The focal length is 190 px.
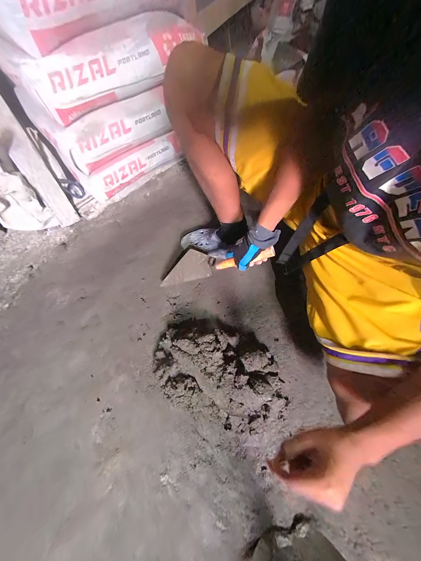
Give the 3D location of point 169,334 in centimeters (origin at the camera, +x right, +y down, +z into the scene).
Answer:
(-11.7, 15.5, 54.2)

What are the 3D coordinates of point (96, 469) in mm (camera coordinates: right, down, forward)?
(-264, 436, 435)

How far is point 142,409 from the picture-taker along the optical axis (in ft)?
1.598

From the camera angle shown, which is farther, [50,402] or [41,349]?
[41,349]

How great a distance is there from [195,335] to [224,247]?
0.291 m

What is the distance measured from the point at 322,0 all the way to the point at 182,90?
100.8 centimetres

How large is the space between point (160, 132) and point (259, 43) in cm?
44.9

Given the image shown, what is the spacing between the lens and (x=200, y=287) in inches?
24.89

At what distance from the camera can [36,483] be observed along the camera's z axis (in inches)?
16.54

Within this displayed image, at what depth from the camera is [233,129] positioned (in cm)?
36.2

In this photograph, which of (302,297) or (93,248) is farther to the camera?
(93,248)

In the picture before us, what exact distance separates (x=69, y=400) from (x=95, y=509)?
0.233m

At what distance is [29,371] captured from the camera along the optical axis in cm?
52.4

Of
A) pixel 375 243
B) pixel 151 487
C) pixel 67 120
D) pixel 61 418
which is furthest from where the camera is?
pixel 67 120

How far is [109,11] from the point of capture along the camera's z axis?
18.84 inches

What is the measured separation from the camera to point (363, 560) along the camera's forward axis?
0.372 meters

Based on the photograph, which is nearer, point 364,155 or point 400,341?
point 364,155

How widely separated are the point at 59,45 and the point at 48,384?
0.856m

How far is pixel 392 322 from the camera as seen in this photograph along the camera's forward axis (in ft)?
1.006

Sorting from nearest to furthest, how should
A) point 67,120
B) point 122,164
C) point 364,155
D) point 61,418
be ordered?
point 364,155 < point 61,418 < point 67,120 < point 122,164

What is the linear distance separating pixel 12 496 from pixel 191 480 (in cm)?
38.3

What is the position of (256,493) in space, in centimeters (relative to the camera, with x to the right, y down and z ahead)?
(10.4, 47.6, 42.1)

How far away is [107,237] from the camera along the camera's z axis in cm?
72.8
